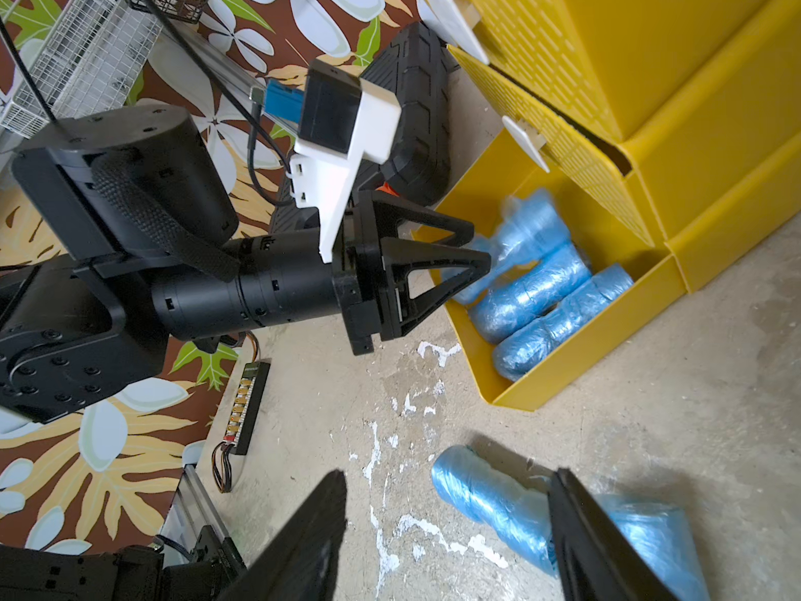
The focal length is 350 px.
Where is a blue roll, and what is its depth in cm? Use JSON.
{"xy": [517, 303], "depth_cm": 27.0}
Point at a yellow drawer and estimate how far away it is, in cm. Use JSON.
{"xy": [603, 48], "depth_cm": 9.1}
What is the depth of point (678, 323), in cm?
22.7
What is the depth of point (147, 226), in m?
0.166
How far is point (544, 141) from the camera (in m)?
0.197
